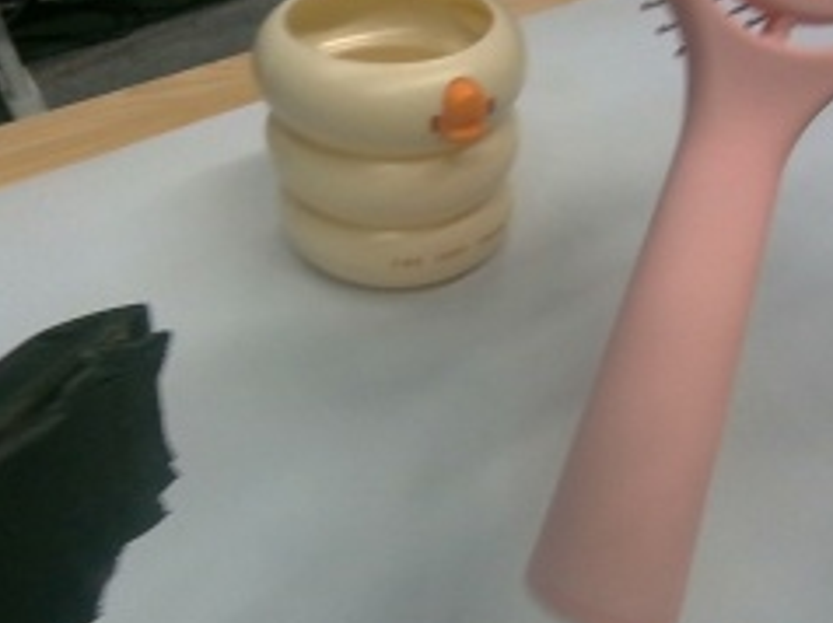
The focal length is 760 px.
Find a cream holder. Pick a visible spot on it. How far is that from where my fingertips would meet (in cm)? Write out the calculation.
Where the fingertips would meet: pixel (519, 362), depth ≈ 11.4 cm
Cream holder: pixel (386, 187), depth ≈ 27.9 cm
Forward = object depth - fingertip depth = 27.9 - 11.4 = 16.5 cm
Right of the fingertips ≈ -3.5 cm
Down from the fingertips ≈ -5.3 cm
Total distance = sqrt(forward^2 + right^2 + down^2) = sqrt(16.5^2 + (-3.5)^2 + (-5.3)^2) = 17.7 cm
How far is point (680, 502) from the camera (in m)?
0.14
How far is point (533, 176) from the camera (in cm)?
37.9
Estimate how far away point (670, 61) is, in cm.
46.8
